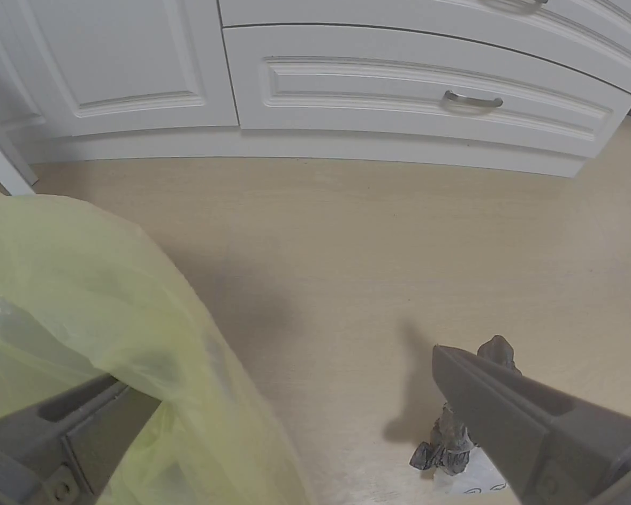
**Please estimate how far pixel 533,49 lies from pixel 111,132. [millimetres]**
773 millimetres or so.

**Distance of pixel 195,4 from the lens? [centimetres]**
25.9 centimetres or so.

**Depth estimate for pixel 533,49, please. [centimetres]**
Roughly 29.0 centimetres.

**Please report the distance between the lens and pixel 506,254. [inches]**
Around 17.2 inches.

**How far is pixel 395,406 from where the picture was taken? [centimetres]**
Somewhere near 32.5 centimetres.

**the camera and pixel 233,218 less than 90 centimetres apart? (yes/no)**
yes

